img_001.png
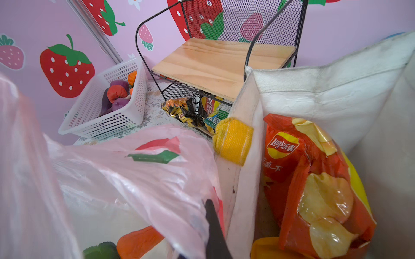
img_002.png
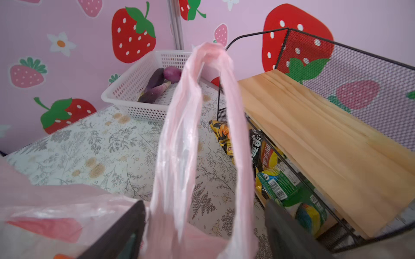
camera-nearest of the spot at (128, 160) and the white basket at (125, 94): The spot at (128, 160)
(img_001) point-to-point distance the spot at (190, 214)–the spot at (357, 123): 209 millimeters
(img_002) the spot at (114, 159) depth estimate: 407 millimeters
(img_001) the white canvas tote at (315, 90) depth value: 146 millimeters
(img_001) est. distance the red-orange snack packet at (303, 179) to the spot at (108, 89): 697 millimeters
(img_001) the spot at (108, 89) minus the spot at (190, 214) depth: 517 millimeters
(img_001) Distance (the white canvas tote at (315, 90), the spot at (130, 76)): 666 millimeters
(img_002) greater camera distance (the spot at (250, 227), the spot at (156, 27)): The spot at (156, 27)
